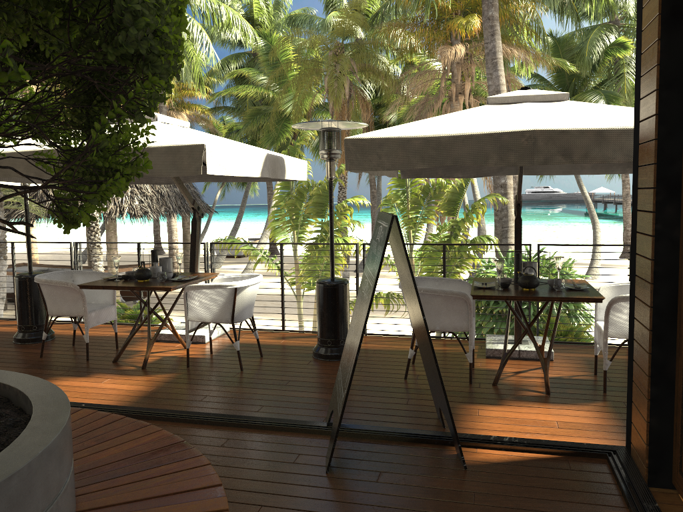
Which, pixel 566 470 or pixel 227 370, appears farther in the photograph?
pixel 227 370

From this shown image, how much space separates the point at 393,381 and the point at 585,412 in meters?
1.44

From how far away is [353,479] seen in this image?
3135 mm

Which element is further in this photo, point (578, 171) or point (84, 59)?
point (578, 171)

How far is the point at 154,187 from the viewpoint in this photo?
17978 mm

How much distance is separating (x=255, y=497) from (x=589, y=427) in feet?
7.12

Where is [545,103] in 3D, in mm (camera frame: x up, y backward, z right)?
(1033, -4329, 1496)

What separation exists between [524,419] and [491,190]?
14499mm

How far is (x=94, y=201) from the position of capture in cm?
145

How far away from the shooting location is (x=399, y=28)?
1885 cm

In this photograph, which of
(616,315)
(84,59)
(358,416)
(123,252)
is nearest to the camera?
(84,59)

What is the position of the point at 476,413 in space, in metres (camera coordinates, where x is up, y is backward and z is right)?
(-1.15, -4.04, 0.92)

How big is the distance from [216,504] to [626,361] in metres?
4.42

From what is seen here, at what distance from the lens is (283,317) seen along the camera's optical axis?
651cm

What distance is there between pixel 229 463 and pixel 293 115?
1988cm

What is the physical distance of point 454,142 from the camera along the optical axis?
368 cm

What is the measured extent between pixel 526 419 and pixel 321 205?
7.42m

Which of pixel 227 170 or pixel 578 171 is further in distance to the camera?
pixel 578 171

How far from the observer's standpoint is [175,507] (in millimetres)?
1869

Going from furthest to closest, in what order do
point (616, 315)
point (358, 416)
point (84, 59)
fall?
point (616, 315) > point (358, 416) > point (84, 59)

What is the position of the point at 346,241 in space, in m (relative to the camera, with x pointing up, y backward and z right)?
(0.06, -10.04, 0.08)

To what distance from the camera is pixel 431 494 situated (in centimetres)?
296

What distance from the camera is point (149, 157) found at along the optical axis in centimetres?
420
